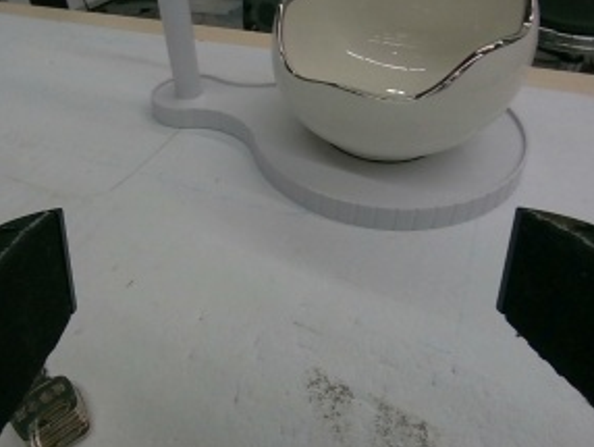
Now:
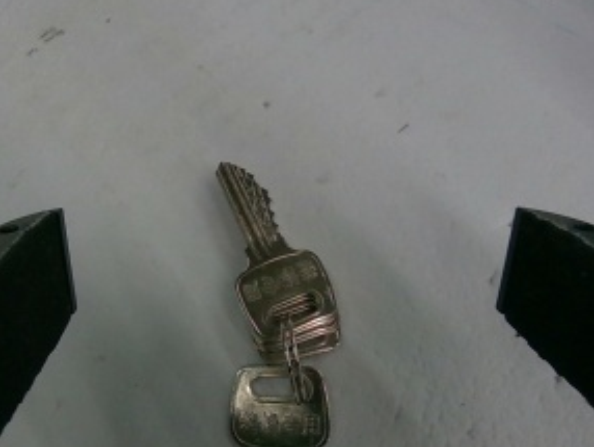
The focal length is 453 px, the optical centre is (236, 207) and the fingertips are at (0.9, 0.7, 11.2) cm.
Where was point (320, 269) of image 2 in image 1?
[69, 385]
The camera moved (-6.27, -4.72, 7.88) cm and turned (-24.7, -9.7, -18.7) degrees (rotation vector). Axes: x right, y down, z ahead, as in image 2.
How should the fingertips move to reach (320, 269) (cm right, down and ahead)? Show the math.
Same point in image 1: (69, 385)
Lens distortion: small
Without the rotation = (69, 385) rotated by (24.7, 9.7, 18.7) degrees = (144, 136)
Disparity in x = 144 − 320 = -176 px
Pixels from centre = 144 − 236 = -92 px
Depth = (focal length × move right − pixels from centre × move ahead) ÷ disparity = (453 × (-6.27) − (-92) × 7.88) ÷ (-176) = (-2840.31 − (-724.96)) ÷ (-176) = -2115.35 ÷ (-176) = 12.0 cm
Right of the camera = (x − centre x) × depth ÷ focal length = (320 − 236) × 12.0 ÷ 453 = 2.2 cm
Down from the camera = (y − centre y) × depth ÷ focal length = (269 − 207) × 12.0 ÷ 453 = 1.6 cm
Offset = (right, down, depth) − fingertips = (2.2, 1.6, 12.0) − (0.9, 0.7, 11.2) = (1.3, 0.9, 0.8) cm
If I closed now, would that point be between the fingertips? maybe
